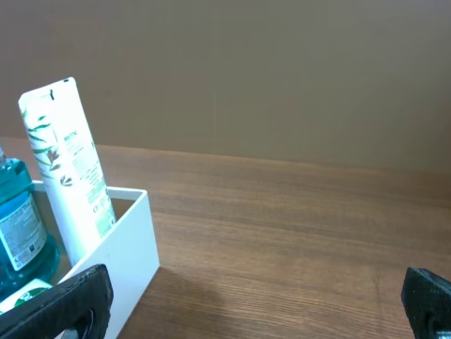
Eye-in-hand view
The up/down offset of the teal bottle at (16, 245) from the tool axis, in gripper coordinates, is 110 millimetres down.
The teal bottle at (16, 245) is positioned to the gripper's left.
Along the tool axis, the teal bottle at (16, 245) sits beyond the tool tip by 152 millimetres.
